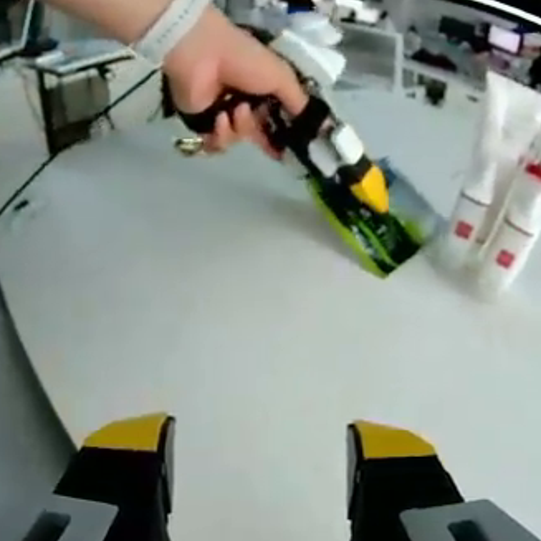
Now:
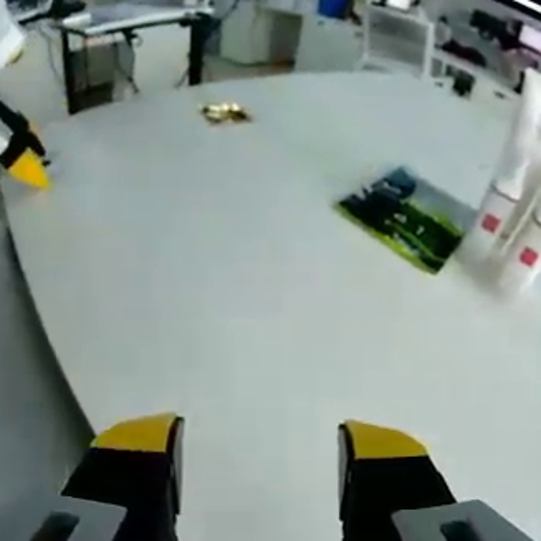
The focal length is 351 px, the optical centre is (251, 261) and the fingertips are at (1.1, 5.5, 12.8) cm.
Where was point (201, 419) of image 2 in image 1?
[190, 432]
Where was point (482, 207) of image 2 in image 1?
[454, 215]
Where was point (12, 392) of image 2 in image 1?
[4, 429]
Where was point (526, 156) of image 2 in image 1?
[493, 159]
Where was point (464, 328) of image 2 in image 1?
[447, 332]
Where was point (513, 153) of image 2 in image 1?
[480, 157]
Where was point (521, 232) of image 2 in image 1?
[497, 234]
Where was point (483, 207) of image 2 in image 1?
[455, 215]
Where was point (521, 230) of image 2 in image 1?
[496, 233]
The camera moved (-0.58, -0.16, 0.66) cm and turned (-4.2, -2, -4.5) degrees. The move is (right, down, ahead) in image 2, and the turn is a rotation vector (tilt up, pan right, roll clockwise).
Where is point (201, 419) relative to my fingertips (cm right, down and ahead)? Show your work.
Match in image 1: (190, 432)
Lens distortion: too large to triangulate
Estimated depth: about 17.0 cm
Right of the camera: about -2.7 cm
Down from the camera: about 8.3 cm
From the fingertips = (right, down, depth) - fingertips = (-2.7, 8.3, 17.0) - (1.1, 5.5, 12.8) = (-3.8, 2.8, 4.2) cm
If I closed now, would that point be between the fingertips? no
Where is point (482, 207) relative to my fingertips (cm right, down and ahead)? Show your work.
Match in image 1: (454, 215)
Lens distortion: too large to triangulate
Estimated depth: about 25.0 cm
Right of the camera: about 19.6 cm
Down from the camera: about -4.6 cm
From the fingertips = (right, down, depth) - fingertips = (19.6, -4.6, 25.0) - (1.1, 5.5, 12.8) = (18.5, -10.1, 12.2) cm
If I closed now, would that point be between the fingertips? no
